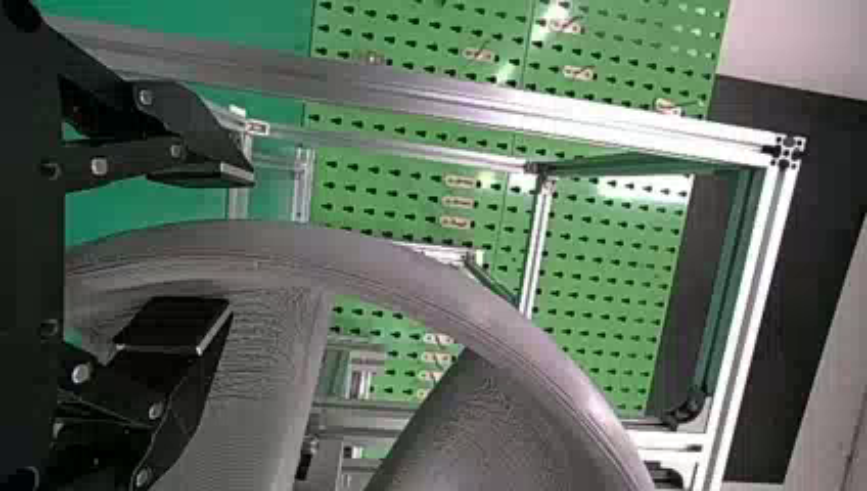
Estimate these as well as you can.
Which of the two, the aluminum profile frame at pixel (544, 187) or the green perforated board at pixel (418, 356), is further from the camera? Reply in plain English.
The green perforated board lies farther out.
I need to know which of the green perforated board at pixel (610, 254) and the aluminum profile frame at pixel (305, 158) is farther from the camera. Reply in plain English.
Probably the green perforated board.
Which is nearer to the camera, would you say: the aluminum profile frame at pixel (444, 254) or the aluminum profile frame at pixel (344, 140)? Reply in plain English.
The nearer one is the aluminum profile frame at pixel (344, 140).
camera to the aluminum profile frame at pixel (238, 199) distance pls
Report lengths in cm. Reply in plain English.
The camera is 60.4 cm from the aluminum profile frame at pixel (238, 199).
